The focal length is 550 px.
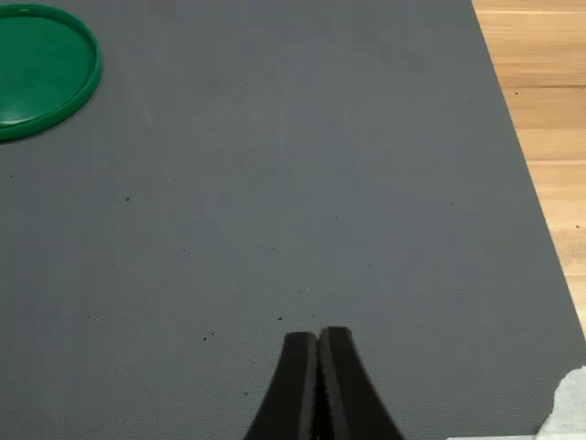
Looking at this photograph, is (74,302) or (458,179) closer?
(74,302)

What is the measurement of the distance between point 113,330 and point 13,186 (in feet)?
0.275

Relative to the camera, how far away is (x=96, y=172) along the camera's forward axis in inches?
9.88

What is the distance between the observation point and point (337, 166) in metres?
0.261

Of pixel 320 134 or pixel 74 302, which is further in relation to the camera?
pixel 320 134

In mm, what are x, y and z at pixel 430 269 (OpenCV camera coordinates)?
(58, 21, 235)

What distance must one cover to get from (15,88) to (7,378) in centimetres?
14.2

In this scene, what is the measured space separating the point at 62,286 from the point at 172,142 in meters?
0.082

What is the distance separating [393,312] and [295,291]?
0.040 meters

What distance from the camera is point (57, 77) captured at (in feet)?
0.904

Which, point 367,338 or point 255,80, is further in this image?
point 255,80

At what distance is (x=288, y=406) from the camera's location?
8.7 centimetres

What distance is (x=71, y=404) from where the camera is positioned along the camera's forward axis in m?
0.198

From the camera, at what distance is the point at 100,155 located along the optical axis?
10.08 inches

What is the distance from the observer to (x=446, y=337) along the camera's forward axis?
0.721 feet

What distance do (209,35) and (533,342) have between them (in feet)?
0.718

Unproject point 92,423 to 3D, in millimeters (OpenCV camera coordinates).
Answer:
(-70, 70, 195)

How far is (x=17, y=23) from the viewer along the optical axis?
0.962 feet

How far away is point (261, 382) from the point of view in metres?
0.206

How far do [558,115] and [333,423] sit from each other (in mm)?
256

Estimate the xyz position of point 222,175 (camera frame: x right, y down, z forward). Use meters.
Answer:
(-0.033, -0.021, 0.254)
